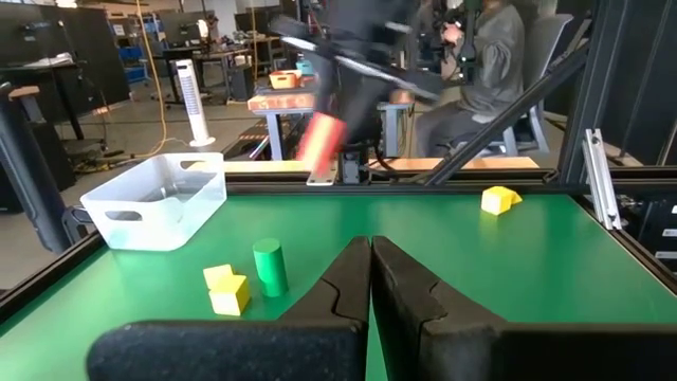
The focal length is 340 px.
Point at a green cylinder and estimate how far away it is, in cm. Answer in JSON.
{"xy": [269, 264], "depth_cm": 36.4}
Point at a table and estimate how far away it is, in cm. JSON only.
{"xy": [402, 254], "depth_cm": 9.0}
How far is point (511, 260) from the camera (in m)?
0.42
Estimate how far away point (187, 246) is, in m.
0.49
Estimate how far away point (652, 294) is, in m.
0.35
